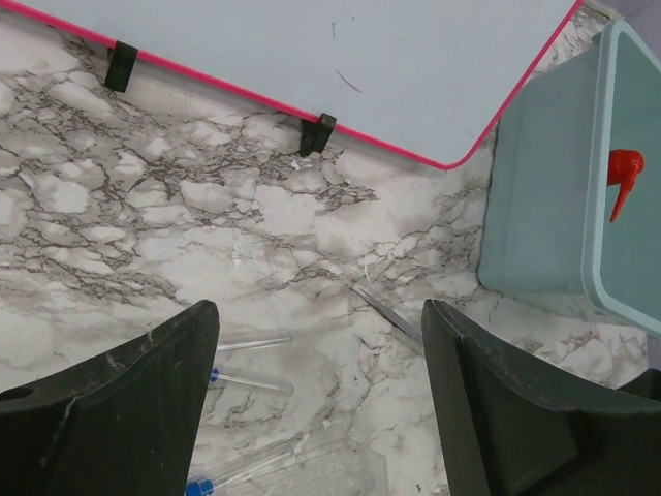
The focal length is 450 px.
(1) Was the camera aimed too far left to have the teal bin @ (551, 238) centred? Format: JSON
Solution: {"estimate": "yes"}
(2) Should the gripper head left in the camera's view if it wants to get sideways closer to the red nozzle? Format: JSON
Solution: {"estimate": "no"}
(3) Hooking the red nozzle and towing it rightward across the picture would take it which way, toward the centre or away from the centre? Format: JSON
Solution: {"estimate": "away from the centre"}
